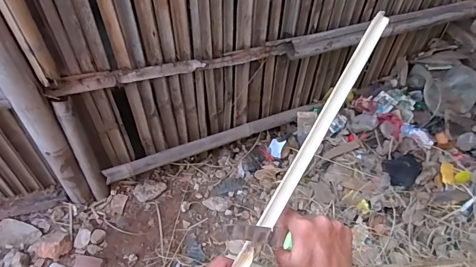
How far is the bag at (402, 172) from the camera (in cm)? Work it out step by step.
Opposite edges: (383, 169), (421, 169)
True size: about 13.0 cm
Size in pixels = 421 - 383 = 38 px
Focal length: about 360 px
Depth = focal length * true size / size in pixels = 360 * 13.0 / 38 = 123.2 cm
